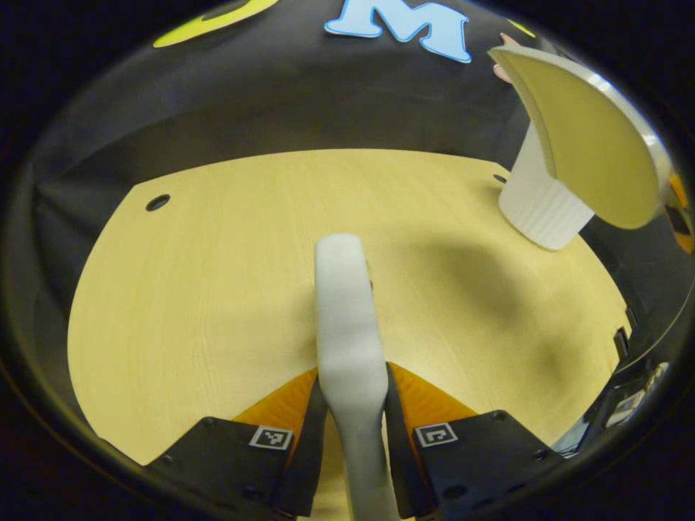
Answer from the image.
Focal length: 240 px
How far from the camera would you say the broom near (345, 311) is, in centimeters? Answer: 12.4
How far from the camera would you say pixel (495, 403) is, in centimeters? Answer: 15.0
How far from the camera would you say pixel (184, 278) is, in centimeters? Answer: 21.4
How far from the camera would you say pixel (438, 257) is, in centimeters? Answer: 26.9
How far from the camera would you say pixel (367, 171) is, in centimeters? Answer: 39.1
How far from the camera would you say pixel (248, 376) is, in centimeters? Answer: 16.2
